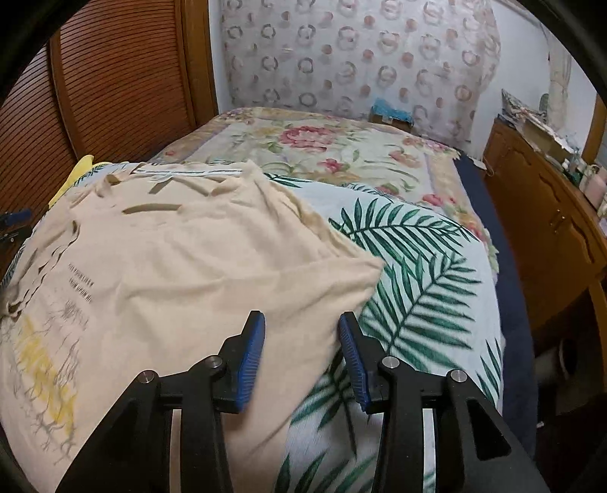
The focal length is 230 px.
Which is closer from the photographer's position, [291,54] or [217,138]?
[217,138]

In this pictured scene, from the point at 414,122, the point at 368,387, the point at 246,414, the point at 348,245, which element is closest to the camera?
the point at 368,387

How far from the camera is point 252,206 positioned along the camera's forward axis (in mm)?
189

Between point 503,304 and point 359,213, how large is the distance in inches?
18.74

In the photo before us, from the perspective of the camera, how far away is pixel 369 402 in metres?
0.066

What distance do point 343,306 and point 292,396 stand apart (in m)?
0.057

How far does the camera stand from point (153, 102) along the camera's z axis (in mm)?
736

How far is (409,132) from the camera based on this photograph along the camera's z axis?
4.230 ft

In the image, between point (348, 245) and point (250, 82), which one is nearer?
point (348, 245)

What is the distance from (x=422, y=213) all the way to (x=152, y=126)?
1.137 m

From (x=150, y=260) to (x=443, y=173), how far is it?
3.150 feet

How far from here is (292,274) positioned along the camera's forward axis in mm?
146

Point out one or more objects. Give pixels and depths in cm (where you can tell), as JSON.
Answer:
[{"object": "yellow plush toy", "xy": [81, 167]}, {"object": "floral blanket", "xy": [323, 140], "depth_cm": 87.9}, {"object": "cluttered wooden cabinet", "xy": [549, 212]}, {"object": "peach T-shirt", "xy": [189, 265], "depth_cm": 15.2}]

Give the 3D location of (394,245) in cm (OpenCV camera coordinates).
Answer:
(6.8, -1.0, 16.6)

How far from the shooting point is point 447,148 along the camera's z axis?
94.3cm

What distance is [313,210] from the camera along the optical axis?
17.9 centimetres

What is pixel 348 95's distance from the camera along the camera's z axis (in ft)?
4.753

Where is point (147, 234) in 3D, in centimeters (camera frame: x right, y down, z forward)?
(-13.3, -2.1, 17.3)
